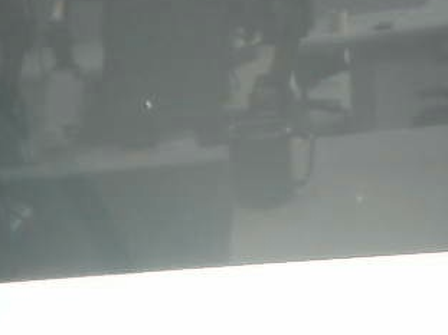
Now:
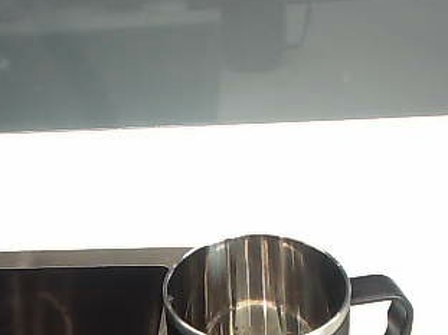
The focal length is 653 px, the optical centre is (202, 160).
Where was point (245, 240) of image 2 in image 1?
out of view
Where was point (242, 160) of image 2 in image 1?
[254, 301]
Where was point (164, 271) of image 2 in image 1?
out of view
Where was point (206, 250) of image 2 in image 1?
out of view
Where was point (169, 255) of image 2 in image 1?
out of view
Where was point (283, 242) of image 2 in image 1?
out of view
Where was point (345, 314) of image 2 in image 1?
out of view
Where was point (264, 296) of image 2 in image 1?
out of view
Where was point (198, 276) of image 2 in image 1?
out of view
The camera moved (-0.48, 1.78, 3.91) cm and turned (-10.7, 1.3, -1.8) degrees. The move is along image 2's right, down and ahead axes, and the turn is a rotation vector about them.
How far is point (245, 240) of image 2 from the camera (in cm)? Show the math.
Same point in image 1: out of view, so can't triangulate
Estimated depth ~ 33.0 cm
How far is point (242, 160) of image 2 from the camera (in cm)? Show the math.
Same point in image 1: (254, 301)
Lens distortion: small
With the camera's turn undone = (254, 301) rotated by (10.7, -1.3, 1.8) degrees = (236, 178)
Shift in y = 178 - 160 = 18 px
Pixels from centre = 178 - 160 = 18 px
Depth = (focal length * move down - pixels from centre * move ahead) / shift = (653 * 1.78 - 18 * 3.91) / 18 = (1162.34 - 70.38) / 18 = 1091.96 / 18 = 60.7 cm
